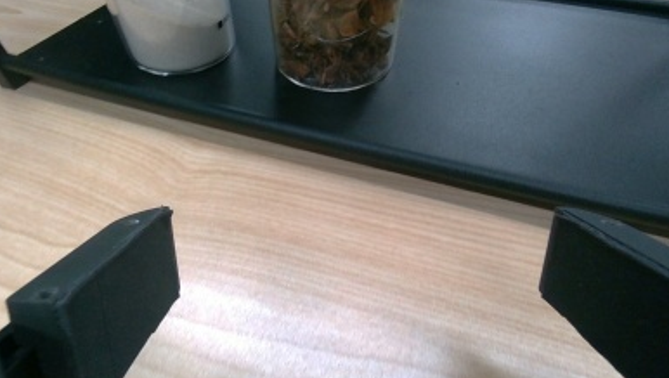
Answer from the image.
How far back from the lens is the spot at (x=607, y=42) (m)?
0.224 metres, roughly.
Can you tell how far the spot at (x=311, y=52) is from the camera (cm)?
About 17.8 centimetres.
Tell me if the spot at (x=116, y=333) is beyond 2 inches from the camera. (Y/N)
Y
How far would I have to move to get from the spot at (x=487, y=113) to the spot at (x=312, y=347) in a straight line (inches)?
About 5.2 inches.
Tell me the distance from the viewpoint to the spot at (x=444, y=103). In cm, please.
Depth: 18.4 centimetres.
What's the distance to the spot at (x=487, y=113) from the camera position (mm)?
About 179 millimetres.
